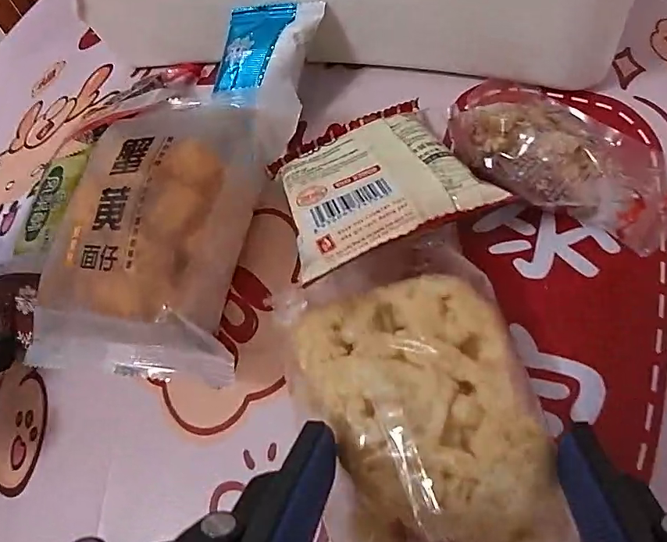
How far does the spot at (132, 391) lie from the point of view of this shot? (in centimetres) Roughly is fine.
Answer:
18 cm, roughly.
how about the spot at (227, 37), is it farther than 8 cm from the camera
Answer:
yes
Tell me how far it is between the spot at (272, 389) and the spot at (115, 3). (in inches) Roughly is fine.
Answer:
It comes to 9 in.
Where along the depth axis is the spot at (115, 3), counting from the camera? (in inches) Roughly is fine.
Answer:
9 in, roughly.
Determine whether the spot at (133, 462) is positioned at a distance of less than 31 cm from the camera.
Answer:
yes
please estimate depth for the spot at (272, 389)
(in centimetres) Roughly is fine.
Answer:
That's 16 cm.
